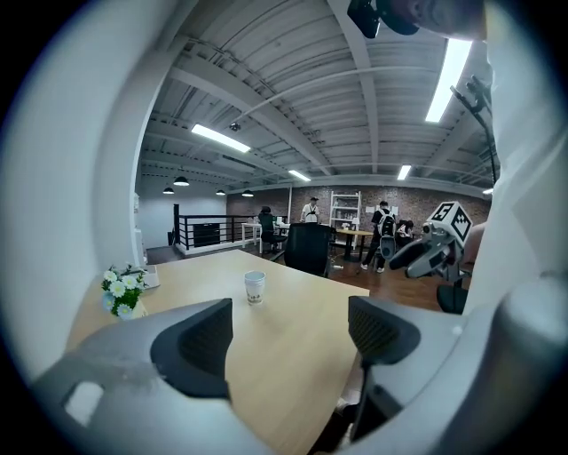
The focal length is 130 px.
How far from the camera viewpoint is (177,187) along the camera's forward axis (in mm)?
4503

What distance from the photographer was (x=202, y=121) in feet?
6.559

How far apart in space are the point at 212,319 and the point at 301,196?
17.787 ft

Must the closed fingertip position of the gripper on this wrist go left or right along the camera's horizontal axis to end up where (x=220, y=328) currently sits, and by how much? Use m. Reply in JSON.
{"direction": "left", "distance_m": 0.048}

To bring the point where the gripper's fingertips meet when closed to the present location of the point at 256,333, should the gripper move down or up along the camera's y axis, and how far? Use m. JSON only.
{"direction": "down", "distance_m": 0.224}

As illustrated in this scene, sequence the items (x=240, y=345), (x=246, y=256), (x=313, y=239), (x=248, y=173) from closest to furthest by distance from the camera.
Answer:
1. (x=240, y=345)
2. (x=246, y=256)
3. (x=313, y=239)
4. (x=248, y=173)

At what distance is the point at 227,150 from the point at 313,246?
3246 mm

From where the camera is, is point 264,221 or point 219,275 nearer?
point 219,275

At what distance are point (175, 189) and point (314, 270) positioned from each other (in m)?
6.145

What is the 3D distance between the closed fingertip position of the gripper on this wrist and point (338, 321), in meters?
0.372

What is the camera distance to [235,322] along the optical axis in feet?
1.092

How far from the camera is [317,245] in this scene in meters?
1.382

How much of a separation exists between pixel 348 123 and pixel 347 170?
2481 millimetres

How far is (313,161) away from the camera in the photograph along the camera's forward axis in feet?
11.302

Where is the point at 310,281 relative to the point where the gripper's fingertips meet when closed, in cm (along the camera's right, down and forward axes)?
(10.5, 19.7, 51.5)

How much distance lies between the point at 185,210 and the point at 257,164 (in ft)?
12.118

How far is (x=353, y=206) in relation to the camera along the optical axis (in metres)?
4.333

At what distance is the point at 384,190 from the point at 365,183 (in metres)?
0.712

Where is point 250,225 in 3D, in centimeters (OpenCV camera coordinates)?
(-94.0, -12.5, 339.8)

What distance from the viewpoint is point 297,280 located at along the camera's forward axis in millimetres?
634

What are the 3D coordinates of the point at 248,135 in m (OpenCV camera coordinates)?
(-0.908, -2.261, 2.745)

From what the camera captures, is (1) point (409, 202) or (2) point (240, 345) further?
(1) point (409, 202)

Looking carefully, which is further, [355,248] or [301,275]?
[355,248]

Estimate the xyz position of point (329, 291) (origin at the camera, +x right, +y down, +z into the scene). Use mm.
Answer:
(184, 267, 534)

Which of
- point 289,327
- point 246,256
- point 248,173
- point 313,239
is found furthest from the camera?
point 248,173

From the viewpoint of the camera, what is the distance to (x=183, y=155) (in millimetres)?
3327

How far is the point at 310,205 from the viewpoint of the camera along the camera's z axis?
12.048ft
